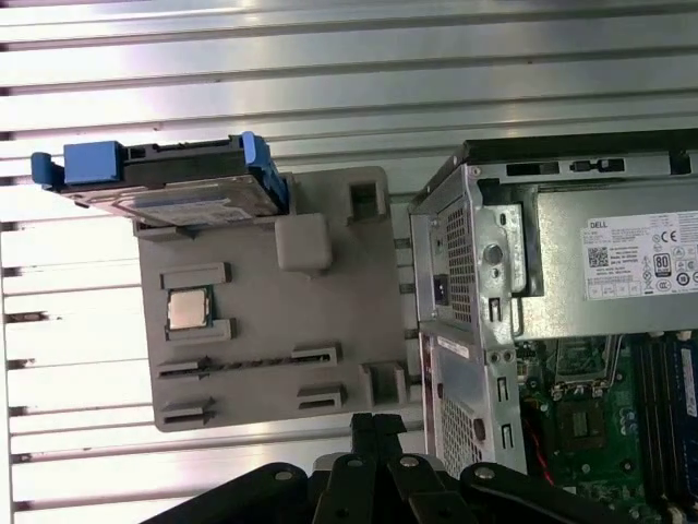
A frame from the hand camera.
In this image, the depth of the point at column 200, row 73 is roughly 38.1 cm.
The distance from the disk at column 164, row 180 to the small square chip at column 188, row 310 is 16.0 cm.
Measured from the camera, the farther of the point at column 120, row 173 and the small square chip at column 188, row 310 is the small square chip at column 188, row 310.
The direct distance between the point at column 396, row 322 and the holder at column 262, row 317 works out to 11.4 cm.
